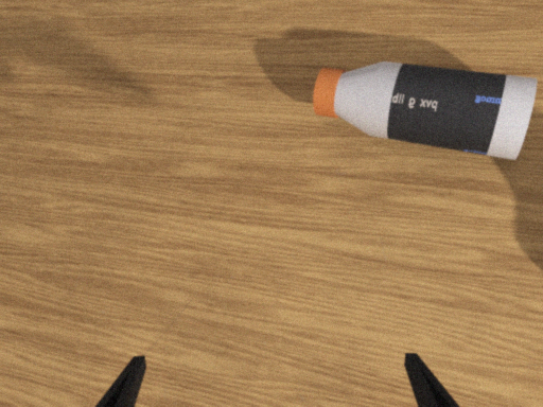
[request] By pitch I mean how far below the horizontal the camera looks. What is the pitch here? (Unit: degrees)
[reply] 61°
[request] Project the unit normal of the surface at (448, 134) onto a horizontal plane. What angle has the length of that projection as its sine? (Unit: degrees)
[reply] 73°
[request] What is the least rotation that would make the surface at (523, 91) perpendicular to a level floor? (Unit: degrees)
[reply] 87°
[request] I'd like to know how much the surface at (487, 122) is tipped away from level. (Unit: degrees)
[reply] 46°
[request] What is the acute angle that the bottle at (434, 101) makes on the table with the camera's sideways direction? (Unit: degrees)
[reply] 20°
